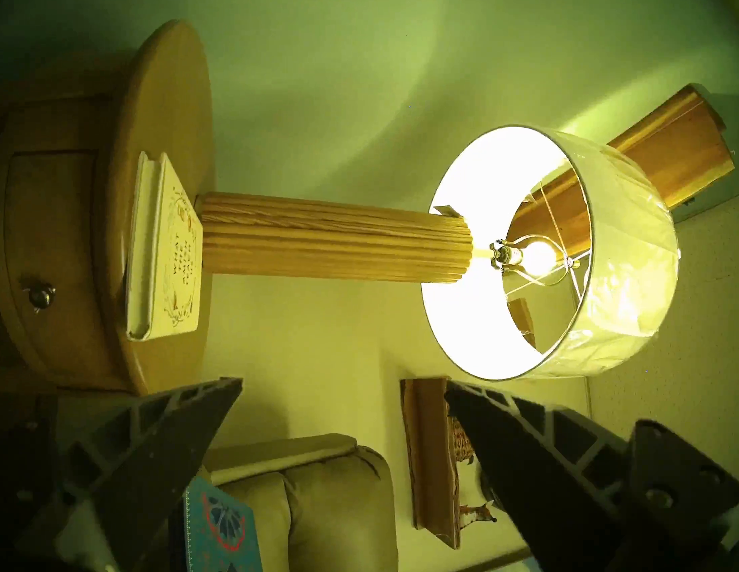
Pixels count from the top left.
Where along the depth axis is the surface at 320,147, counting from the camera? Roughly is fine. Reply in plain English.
From the viewpoint of this photo, the surface at 320,147 is 807 mm away.

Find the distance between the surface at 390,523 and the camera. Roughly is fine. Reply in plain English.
Seen from the camera, the surface at 390,523 lies at a depth of 762 mm.

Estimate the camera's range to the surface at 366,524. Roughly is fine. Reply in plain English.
The distance from the camera to the surface at 366,524 comes out to 695 mm.

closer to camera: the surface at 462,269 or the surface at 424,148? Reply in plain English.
Depth-wise, of the surface at 462,269 and the surface at 424,148, the nearer is the surface at 462,269.

